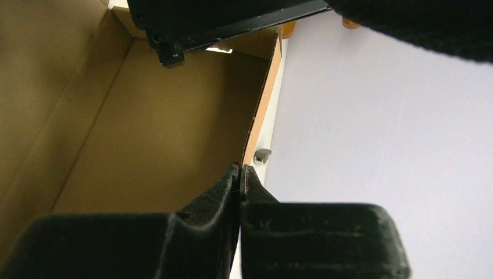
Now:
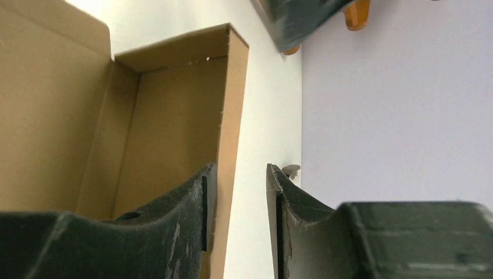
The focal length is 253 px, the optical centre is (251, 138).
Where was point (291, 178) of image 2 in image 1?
[263, 162]
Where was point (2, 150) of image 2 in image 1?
out of view
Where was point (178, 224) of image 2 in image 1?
on the gripper
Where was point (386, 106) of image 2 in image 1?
[357, 105]
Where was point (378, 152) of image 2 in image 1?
[343, 147]
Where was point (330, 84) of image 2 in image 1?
[310, 75]
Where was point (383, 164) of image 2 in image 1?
[345, 159]
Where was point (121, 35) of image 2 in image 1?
out of view
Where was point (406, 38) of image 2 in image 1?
[387, 45]
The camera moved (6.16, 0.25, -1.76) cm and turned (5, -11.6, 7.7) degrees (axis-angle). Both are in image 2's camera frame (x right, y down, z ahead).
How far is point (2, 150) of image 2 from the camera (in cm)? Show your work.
In image 1: out of view, so can't triangulate
Depth: about 17.8 cm
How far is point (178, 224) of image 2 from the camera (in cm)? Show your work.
In image 1: it moves with the camera, so can't triangulate
Depth: about 7.9 cm
